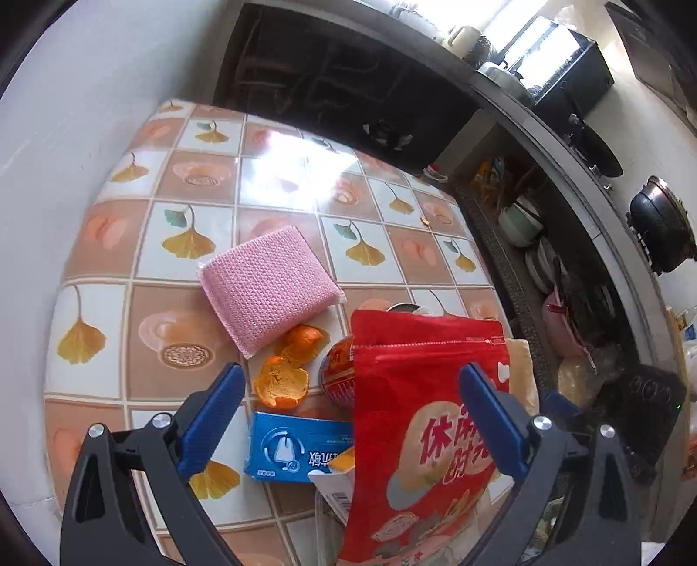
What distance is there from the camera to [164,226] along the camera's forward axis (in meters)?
0.208

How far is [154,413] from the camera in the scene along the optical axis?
0.138 metres

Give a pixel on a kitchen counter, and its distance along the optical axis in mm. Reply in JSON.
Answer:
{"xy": [542, 129], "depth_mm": 537}

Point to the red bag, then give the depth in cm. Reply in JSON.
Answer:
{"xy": [418, 436], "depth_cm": 11.7}

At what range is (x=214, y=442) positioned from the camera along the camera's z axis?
2.87 inches

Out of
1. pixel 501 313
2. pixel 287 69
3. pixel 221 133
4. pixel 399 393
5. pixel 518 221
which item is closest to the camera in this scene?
pixel 399 393

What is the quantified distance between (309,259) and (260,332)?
0.082 metres

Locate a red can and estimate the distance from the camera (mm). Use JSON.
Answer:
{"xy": [340, 370], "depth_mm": 182}

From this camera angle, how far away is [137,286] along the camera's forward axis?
0.172 meters

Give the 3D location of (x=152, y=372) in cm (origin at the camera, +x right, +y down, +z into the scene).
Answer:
(-14.4, 5.9, 15.2)

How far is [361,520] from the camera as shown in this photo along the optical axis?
102 millimetres

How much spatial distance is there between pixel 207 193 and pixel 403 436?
0.290 metres

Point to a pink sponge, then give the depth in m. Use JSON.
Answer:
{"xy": [270, 283], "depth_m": 0.205}

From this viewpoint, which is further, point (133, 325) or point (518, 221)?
point (518, 221)

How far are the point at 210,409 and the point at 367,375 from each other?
0.216 ft

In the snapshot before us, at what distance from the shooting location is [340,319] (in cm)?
25.5

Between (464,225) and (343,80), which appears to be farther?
(343,80)

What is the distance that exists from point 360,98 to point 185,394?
1350 mm

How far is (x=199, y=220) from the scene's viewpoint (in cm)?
23.2

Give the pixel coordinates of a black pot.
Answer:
(662, 227)

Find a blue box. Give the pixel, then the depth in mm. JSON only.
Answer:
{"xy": [296, 449], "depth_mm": 153}

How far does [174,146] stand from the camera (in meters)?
0.258

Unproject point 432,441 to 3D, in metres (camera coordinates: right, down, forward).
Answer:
(0.044, 0.078, 0.120)
